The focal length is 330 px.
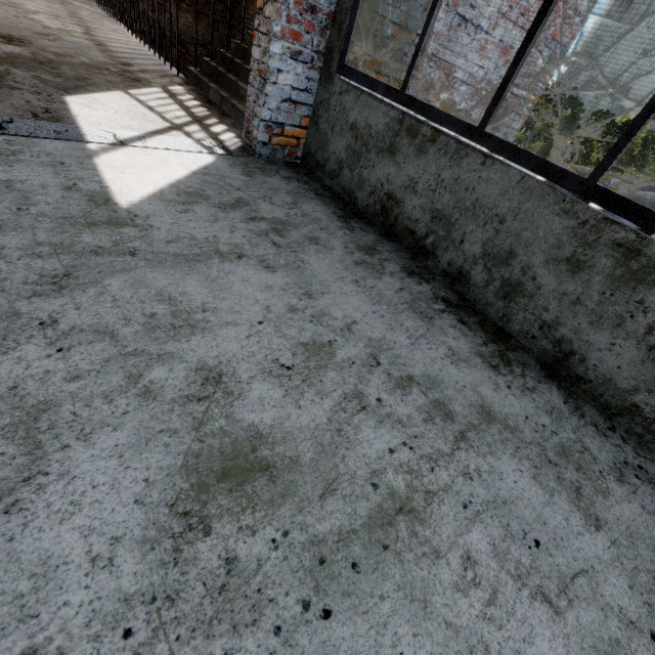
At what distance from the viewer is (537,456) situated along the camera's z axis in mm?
1432

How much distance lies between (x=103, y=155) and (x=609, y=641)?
3.46m

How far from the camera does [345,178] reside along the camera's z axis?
117 inches

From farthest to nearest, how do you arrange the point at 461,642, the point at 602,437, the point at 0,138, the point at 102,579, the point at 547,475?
the point at 0,138 > the point at 602,437 > the point at 547,475 > the point at 461,642 > the point at 102,579

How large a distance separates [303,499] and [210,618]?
353 mm

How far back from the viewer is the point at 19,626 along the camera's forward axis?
26.7 inches

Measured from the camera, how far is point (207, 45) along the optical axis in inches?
412

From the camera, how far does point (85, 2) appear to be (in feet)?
22.5

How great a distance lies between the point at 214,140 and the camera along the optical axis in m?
3.09

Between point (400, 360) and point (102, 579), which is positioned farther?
point (400, 360)

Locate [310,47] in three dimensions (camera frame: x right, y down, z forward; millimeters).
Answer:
(-141, -2335, 2732)

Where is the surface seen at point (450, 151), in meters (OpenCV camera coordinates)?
(0.82, -1.16, 2.17)

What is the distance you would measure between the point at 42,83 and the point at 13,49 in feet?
3.40

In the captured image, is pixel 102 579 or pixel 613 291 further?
pixel 613 291

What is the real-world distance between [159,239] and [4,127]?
1.49 meters

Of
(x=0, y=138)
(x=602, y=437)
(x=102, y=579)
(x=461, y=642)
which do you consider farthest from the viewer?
(x=0, y=138)

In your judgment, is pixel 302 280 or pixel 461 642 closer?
pixel 461 642

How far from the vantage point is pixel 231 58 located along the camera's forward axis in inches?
169

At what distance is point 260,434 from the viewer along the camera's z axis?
113 centimetres

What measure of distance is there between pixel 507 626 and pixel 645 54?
297ft

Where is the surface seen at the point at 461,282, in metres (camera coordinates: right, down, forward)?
(0.95, -0.32, 2.32)

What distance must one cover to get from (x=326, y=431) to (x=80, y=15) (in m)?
8.41

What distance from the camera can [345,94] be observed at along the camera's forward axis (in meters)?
2.75
